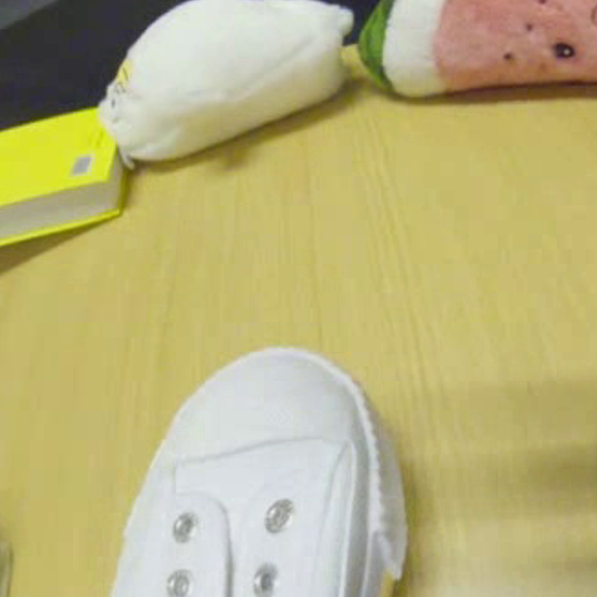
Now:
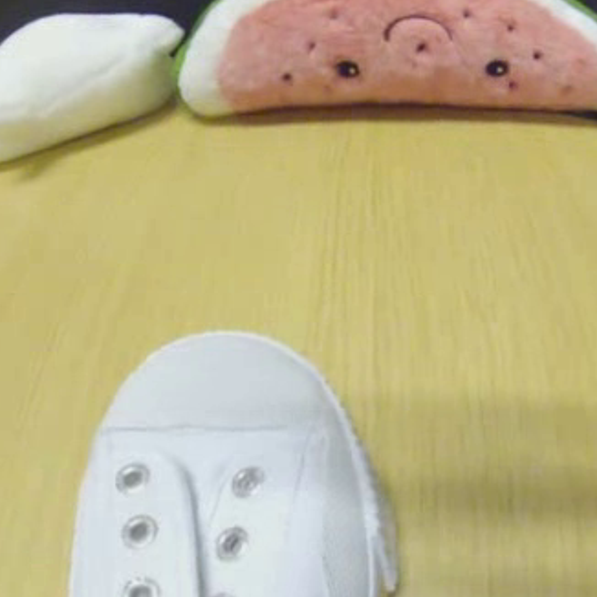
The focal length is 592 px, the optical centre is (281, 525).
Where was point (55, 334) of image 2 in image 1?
[432, 322]
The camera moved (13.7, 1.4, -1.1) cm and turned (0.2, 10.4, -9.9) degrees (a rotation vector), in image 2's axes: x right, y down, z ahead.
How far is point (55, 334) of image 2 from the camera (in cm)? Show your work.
In image 1: (432, 322)
Lens distortion: too large to triangulate
Estimated depth ≈ 24.0 cm
